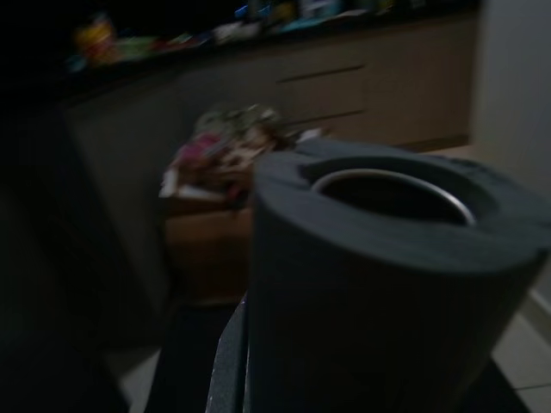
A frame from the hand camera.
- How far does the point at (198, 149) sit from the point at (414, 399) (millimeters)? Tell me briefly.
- Roughly 1120 millimetres.
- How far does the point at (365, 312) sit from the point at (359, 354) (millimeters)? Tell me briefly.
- Roughly 11 millimetres.
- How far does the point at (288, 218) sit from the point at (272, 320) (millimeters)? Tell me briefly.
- Roughly 25 millimetres.
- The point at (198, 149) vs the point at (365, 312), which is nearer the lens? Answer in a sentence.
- The point at (365, 312) is closer to the camera.
